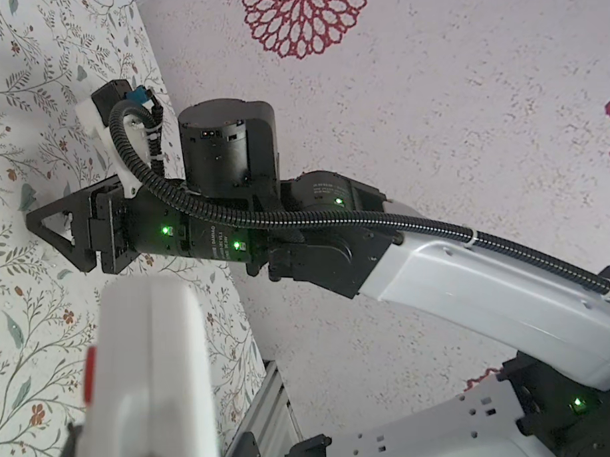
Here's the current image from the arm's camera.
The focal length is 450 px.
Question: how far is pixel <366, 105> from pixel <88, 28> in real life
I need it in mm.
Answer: approximately 468mm

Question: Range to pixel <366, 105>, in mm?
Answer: approximately 810mm

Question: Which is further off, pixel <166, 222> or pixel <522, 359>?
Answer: pixel <522, 359>

